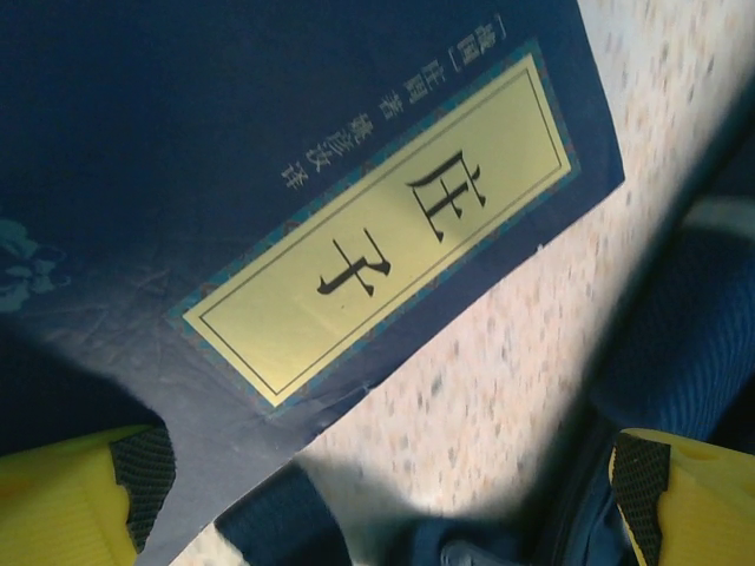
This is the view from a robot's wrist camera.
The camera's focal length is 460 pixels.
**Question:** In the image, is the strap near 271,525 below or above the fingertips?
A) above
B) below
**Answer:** B

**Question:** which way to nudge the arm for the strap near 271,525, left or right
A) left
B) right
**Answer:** A

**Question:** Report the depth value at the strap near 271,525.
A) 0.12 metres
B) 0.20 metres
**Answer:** A

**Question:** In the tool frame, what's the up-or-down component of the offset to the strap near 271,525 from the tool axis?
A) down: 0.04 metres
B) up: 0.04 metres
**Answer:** A

